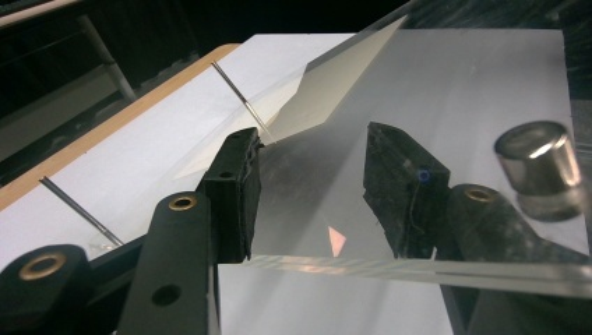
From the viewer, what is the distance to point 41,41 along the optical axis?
55.13 inches

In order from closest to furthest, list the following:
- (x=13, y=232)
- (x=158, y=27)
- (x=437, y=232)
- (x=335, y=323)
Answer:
(x=437, y=232) → (x=335, y=323) → (x=13, y=232) → (x=158, y=27)

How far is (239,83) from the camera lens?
46.6 cm

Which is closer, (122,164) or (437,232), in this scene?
(437,232)

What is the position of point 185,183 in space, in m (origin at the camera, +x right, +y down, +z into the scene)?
(-0.112, 0.016, 0.306)

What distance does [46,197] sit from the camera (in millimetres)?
331

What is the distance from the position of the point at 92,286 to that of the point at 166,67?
2.720 m

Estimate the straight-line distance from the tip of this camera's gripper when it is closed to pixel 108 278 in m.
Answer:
0.068

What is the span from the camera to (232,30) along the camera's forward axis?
4.185 ft

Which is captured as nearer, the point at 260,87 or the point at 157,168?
the point at 157,168

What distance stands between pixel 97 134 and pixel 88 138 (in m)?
0.013

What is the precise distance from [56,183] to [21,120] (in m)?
1.452

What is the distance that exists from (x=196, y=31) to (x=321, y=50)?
1211 mm

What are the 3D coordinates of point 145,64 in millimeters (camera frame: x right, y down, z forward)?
(-1110, -761, 2226)

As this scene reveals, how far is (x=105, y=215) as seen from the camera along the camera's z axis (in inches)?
11.45

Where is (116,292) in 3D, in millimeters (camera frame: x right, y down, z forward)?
(-38, 26, 63)

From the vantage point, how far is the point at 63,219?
29.8 centimetres

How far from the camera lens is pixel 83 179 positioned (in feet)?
1.138

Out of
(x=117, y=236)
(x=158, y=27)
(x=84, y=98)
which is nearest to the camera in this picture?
(x=117, y=236)

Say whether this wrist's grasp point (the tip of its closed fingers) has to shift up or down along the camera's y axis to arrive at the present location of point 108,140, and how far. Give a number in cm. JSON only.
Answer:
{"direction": "up", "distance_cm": 3.3}

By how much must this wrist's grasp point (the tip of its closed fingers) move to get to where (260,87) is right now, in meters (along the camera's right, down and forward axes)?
(-0.057, -0.113, 0.334)

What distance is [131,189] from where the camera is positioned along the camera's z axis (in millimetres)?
315

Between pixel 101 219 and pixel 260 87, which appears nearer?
pixel 101 219

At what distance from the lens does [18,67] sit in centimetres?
136.9

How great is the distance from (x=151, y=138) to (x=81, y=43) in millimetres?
1585

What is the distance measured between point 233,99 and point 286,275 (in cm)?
29.1

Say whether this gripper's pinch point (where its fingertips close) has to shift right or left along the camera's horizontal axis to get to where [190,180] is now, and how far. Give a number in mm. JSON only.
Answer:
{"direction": "left", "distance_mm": 112}
